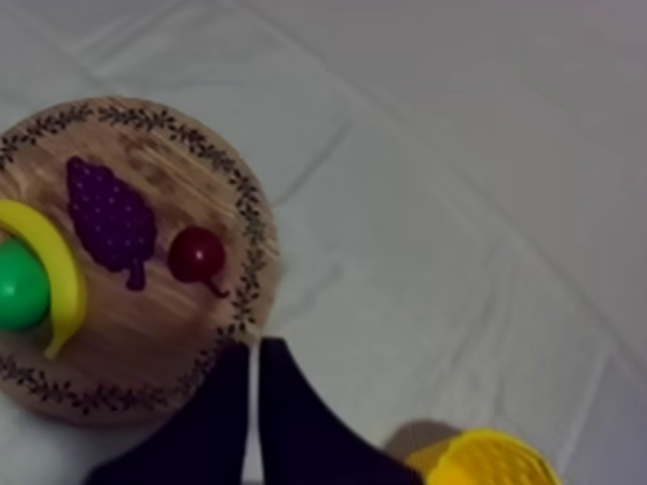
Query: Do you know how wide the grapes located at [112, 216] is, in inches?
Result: 2.6 in
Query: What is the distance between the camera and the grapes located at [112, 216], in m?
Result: 0.410 m
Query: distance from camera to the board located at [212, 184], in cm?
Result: 48.2 cm
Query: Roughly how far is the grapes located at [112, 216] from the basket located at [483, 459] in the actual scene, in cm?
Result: 38.9 cm
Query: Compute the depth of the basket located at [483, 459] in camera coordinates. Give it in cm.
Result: 41.1 cm
